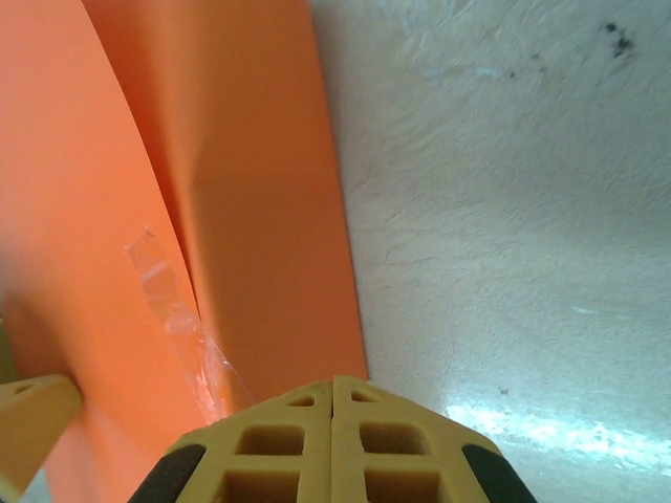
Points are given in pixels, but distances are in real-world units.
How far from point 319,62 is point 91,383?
14.7cm

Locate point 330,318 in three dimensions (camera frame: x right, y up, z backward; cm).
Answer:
(-0.1, -2.5, -15.1)

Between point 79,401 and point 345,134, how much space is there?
0.481ft

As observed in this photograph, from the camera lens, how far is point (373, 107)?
14.3 cm

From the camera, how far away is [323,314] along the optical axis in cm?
14.8

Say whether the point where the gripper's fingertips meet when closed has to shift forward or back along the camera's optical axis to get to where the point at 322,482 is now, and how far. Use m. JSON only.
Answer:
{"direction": "back", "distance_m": 0.038}

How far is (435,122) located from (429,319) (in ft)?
0.221

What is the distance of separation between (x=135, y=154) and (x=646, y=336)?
14.9cm

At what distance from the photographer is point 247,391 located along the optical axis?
124 mm

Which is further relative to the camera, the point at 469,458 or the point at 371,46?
the point at 371,46

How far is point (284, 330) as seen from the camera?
0.443 ft

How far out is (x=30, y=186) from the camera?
0.148 m

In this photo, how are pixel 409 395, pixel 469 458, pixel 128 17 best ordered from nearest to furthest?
1. pixel 469 458
2. pixel 128 17
3. pixel 409 395

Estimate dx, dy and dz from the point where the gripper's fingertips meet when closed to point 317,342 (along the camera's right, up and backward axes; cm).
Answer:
(-0.6, 0.1, -5.1)

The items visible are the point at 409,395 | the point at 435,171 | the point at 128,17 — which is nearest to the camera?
the point at 128,17

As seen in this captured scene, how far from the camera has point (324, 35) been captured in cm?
14.8

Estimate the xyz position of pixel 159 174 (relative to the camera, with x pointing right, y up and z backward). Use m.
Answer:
(-0.047, 0.020, -0.112)

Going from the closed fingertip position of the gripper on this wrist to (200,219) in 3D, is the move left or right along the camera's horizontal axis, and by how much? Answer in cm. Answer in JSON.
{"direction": "left", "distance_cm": 3.7}

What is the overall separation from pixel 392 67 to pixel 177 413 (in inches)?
5.28

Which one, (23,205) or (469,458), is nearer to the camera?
(469,458)

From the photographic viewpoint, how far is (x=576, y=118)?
4.36 inches

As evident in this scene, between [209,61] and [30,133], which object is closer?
[209,61]

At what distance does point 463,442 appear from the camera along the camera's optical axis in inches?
2.53

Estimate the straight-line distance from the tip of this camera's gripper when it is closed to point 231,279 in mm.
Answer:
48

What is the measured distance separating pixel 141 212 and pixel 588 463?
15.5cm

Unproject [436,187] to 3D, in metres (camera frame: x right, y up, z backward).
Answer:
(0.034, 0.020, -0.136)

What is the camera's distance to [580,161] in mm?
112
